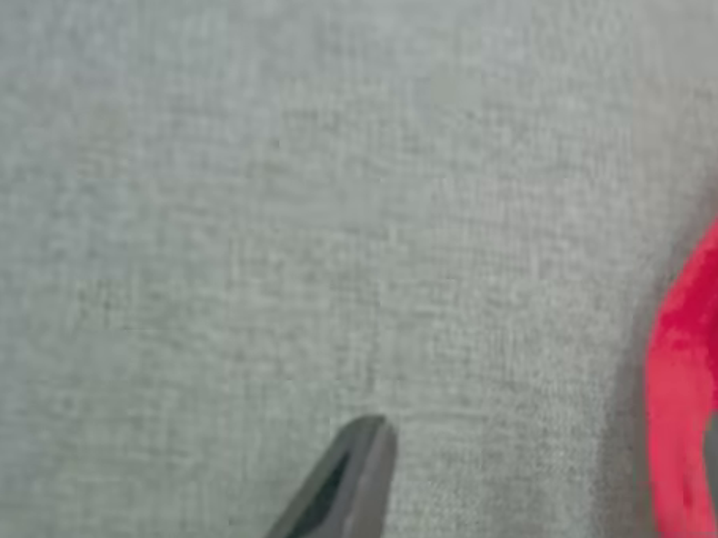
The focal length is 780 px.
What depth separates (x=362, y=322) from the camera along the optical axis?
5.47 inches

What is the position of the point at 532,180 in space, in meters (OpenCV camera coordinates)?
(0.036, -0.019, 0.161)

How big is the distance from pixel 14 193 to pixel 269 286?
0.140ft

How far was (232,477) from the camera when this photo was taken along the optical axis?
0.405ft

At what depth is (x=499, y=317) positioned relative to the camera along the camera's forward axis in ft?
0.47

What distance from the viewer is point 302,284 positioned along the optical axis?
0.14 metres

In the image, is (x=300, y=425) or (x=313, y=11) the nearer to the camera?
(x=300, y=425)

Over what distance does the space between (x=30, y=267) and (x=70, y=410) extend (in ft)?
0.08

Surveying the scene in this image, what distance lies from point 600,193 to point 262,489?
92 millimetres

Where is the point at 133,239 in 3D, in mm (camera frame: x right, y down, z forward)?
(-36, -5, 140)

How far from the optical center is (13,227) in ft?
0.45

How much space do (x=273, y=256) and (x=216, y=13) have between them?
0.06m

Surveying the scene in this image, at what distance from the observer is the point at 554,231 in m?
0.15

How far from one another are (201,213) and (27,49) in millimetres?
44

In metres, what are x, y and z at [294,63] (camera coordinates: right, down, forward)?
(-0.012, -0.041, 0.165)

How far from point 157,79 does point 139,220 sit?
0.03m

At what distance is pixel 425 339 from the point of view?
13.9cm

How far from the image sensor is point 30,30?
158 mm

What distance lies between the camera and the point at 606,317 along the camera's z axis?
5.80 inches
